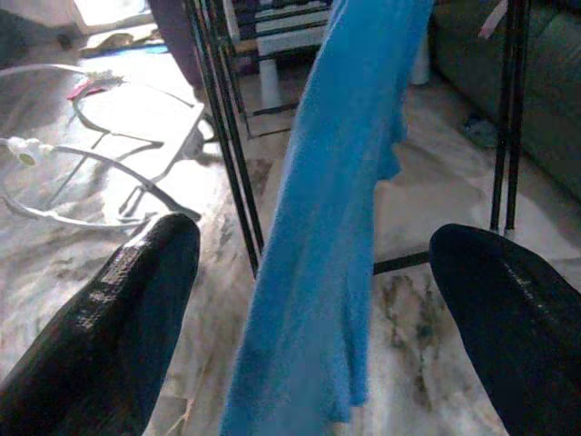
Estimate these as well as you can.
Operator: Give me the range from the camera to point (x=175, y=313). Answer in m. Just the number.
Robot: 0.084
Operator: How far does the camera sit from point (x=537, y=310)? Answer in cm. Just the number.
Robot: 6.2
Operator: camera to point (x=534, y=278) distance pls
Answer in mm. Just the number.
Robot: 66
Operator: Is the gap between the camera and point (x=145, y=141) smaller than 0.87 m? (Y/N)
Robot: N
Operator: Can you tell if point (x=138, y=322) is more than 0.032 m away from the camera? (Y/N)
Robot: Y
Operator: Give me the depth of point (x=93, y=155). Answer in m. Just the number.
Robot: 0.857
